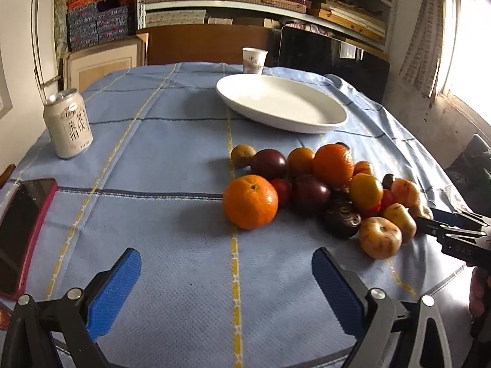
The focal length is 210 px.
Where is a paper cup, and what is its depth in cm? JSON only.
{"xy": [254, 59], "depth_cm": 49.8}
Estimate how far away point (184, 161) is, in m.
0.25
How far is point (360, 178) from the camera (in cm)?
17.6
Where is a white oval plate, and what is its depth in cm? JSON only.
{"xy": [280, 103], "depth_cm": 39.5}
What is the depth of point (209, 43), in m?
1.10
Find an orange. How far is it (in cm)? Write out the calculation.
Position in the image: (250, 201)
Edges: (223, 210), (277, 193)
Span in pixels = √((277 - 223)² + (210 - 193)²) = 57 px
True span ≈ 4.8 cm
Depth = focal length · true span / span in pixels = 210 · 4.8 / 57 = 17.7 cm
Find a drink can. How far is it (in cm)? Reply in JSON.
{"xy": [68, 123], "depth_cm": 20.7}
